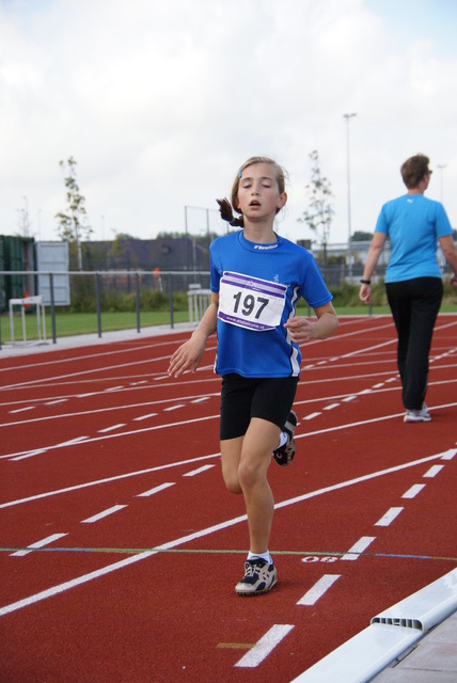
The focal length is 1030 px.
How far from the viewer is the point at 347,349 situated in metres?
17.9

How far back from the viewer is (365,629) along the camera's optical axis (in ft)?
11.7

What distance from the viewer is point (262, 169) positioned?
4.52 m

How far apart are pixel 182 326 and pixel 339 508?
2095 cm

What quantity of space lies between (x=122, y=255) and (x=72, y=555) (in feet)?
164

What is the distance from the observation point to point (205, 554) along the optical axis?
4.84 m

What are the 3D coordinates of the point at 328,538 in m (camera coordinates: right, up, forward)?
(0.49, -0.97, 5.07)

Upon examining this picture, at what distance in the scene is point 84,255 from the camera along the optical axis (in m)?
46.1

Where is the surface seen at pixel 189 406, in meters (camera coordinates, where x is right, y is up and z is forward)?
(-0.40, -0.67, 10.66)

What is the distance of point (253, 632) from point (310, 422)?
5.49 m

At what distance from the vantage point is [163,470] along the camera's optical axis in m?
7.02

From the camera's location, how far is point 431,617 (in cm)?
354

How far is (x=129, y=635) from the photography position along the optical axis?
3.74m

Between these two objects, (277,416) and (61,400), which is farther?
(61,400)

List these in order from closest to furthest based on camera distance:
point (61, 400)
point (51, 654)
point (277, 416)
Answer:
point (51, 654)
point (277, 416)
point (61, 400)

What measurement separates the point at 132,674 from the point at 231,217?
2.17 m

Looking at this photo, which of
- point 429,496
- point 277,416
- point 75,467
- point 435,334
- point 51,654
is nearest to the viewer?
point 51,654

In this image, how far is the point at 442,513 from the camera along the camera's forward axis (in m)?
5.50

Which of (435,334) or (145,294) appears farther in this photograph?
(145,294)

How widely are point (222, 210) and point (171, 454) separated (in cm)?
331

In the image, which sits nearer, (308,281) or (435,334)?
(308,281)

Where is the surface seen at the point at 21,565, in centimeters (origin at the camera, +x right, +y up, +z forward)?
(-95, -102, 472)

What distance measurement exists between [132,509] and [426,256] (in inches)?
159
